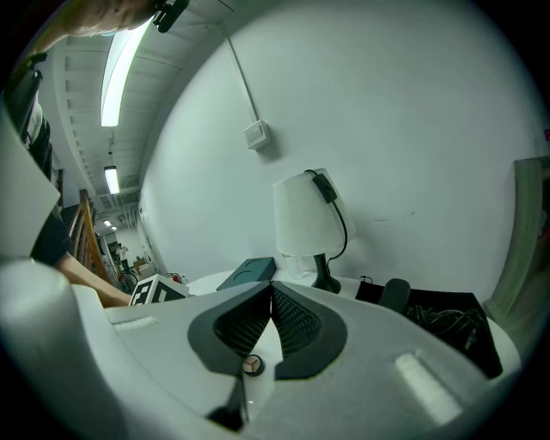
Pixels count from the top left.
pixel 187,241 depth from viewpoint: 42.7 inches.
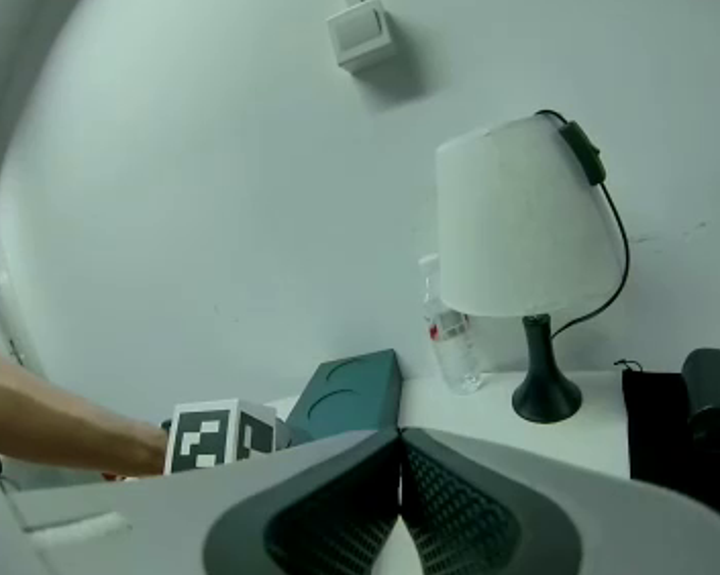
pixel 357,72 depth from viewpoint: 17.0 inches.
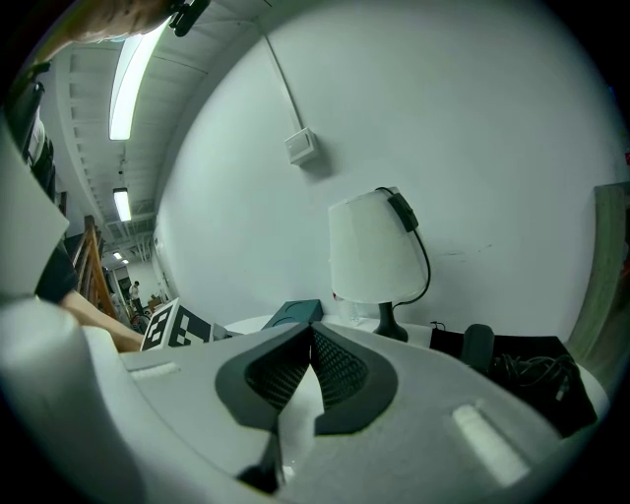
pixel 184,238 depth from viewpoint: 46.4 inches.
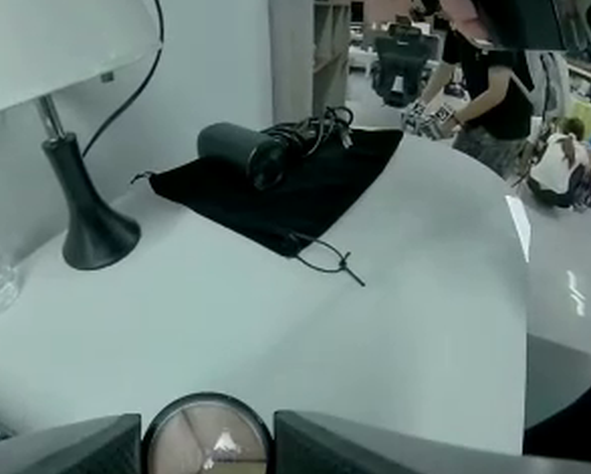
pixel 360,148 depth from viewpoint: 20.4 inches.
